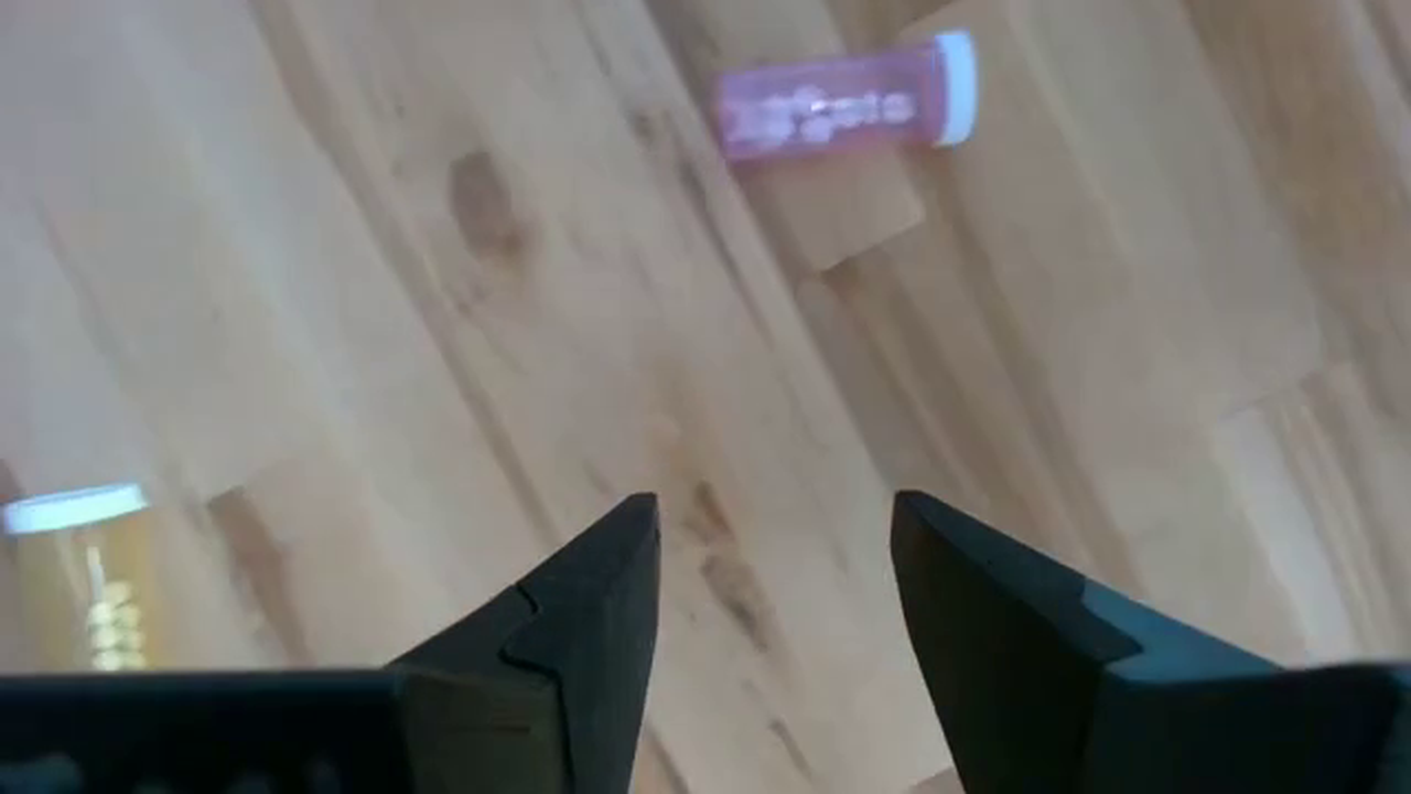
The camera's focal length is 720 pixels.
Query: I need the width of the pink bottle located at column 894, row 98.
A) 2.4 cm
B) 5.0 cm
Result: A
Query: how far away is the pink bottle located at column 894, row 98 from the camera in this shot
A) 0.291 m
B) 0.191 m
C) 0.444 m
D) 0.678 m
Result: B
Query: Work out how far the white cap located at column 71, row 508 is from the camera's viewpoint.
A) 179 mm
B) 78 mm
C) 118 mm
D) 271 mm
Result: A
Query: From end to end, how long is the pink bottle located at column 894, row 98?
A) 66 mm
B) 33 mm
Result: A
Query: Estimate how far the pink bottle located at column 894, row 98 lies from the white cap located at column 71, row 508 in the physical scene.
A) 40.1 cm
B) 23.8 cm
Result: B
